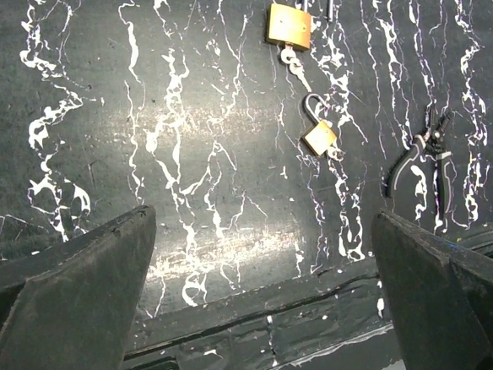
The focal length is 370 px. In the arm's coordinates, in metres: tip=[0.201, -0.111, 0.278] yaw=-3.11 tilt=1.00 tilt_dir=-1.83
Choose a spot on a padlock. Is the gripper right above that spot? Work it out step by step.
Padlock: at (290, 20)
Going straight down, the gripper lands at: (164, 202)
Gap right in the picture ≈ 0.144 m
Gap up in the picture ≈ 0.222 m
Picture right, in the arm's axes = (cos(yaw), sin(yaw)) = (cos(-3.11), sin(-3.11)) = (-1.000, -0.032)
Picture up, in the arm's axes = (-sin(yaw), cos(yaw)) = (0.032, -1.000)
Move = gap right × picture right + gap up × picture up = 0.144 × (-1.000, -0.032) + 0.222 × (0.032, -1.000) = (-0.137, -0.227) m
New position = tip + move = (0.201, -0.111) + (-0.137, -0.227) = (0.064, -0.338) m
Distance to move = √((-0.137)² + (-0.227)²) = 0.265 m
Lined up (within 0.02 m)? 0.265 ≥ 0.02, so no
